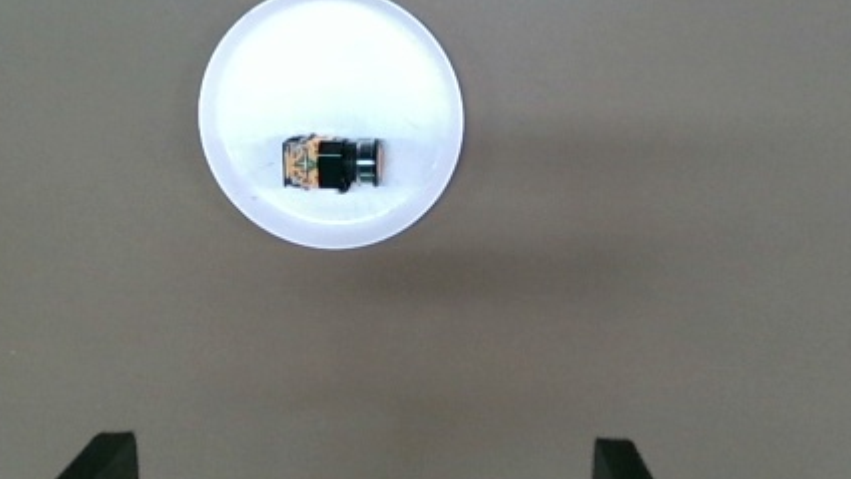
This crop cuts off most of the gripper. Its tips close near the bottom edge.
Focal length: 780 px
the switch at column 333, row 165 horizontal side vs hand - Left.
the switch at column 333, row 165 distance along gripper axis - 378 millimetres.
